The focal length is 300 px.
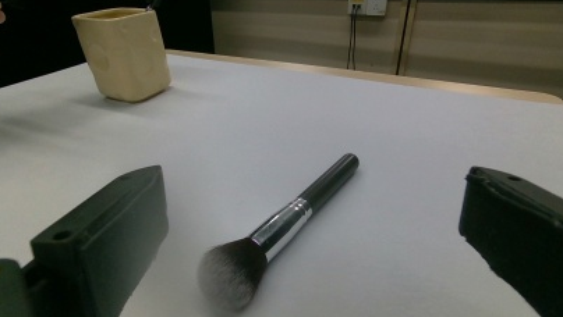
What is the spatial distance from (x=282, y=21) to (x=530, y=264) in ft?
5.369

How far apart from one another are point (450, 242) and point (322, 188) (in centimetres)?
9.3

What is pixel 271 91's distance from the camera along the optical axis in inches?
17.05

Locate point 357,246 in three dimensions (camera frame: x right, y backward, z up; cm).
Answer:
(5.0, -20.1, -5.9)

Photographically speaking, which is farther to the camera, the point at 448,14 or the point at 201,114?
the point at 448,14

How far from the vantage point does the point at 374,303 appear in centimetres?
16.8

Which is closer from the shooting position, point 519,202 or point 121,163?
point 519,202

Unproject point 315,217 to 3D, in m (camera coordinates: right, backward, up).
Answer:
(0.025, -0.225, -0.044)

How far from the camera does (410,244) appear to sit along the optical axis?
200 mm

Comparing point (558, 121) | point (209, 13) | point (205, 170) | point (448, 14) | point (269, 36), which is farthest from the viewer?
point (269, 36)

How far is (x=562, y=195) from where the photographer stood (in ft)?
0.759

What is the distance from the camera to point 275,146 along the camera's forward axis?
30.9 centimetres

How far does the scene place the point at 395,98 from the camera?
39.8cm

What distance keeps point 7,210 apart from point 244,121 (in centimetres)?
22.6

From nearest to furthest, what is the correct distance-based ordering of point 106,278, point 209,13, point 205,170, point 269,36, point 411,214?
point 106,278 < point 411,214 < point 205,170 < point 209,13 < point 269,36

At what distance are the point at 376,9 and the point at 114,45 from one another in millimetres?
1272

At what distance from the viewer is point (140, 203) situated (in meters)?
0.073

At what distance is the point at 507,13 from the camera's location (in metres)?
1.181

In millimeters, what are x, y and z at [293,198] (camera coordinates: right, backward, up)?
(10, -242, -32)

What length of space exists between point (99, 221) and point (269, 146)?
250mm

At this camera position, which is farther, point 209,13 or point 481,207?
point 209,13

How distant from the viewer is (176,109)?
39.4 cm

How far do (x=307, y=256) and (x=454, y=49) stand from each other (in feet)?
4.797
